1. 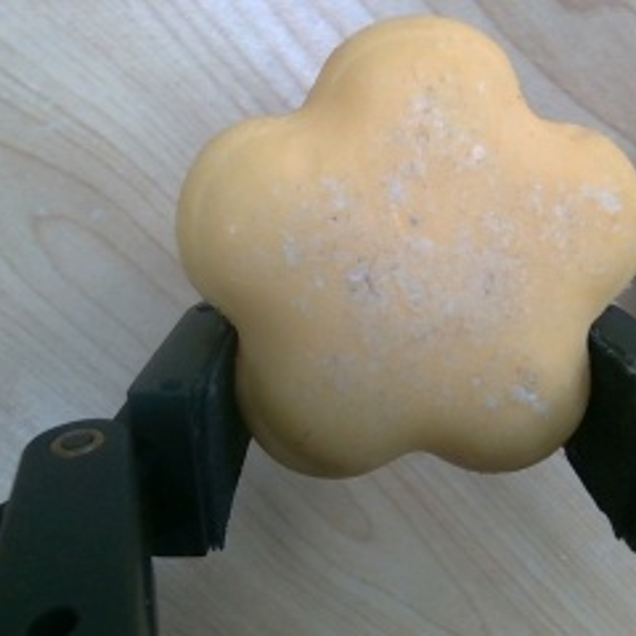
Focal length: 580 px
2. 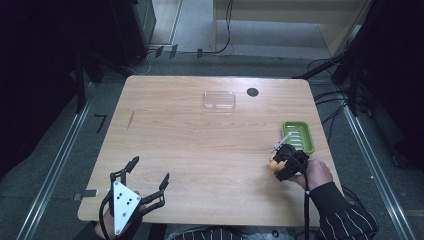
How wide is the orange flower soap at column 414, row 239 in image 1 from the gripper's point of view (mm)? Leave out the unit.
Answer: 59
